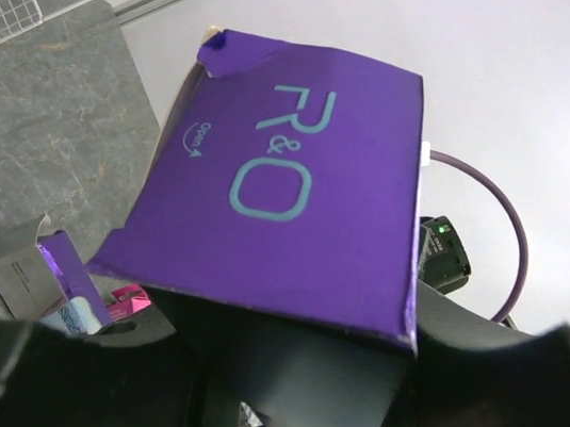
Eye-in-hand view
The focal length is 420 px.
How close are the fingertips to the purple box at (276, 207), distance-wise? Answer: 8.4cm
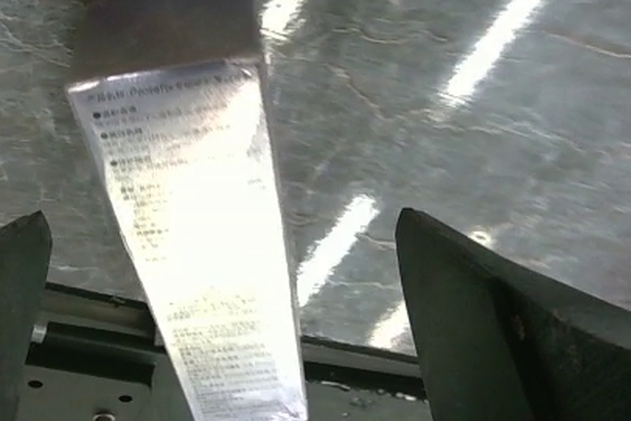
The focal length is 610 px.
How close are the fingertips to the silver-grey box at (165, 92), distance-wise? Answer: 3.8cm
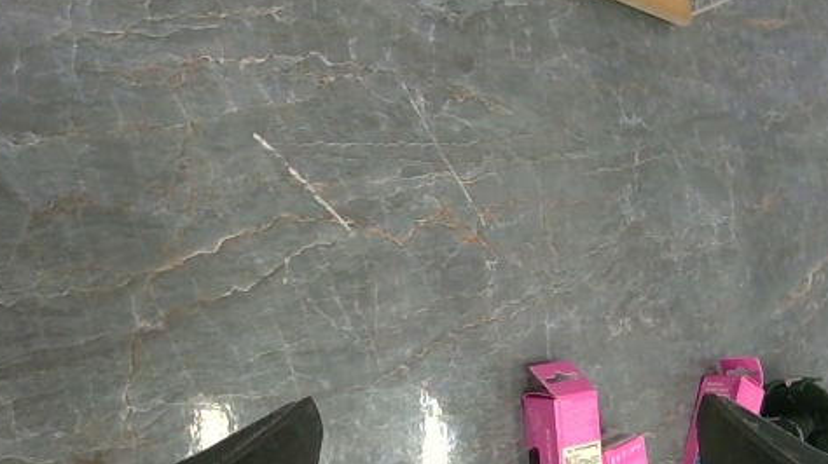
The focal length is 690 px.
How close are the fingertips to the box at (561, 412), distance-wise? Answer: 26.1cm
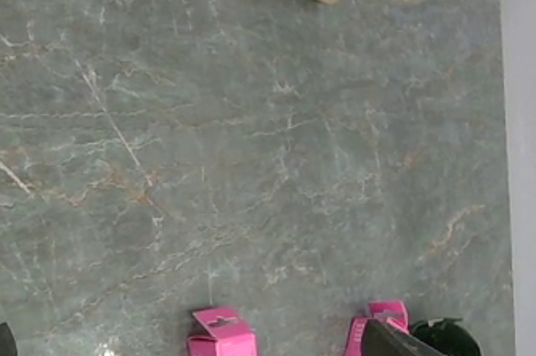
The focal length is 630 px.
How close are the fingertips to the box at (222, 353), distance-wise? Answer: 27.0cm
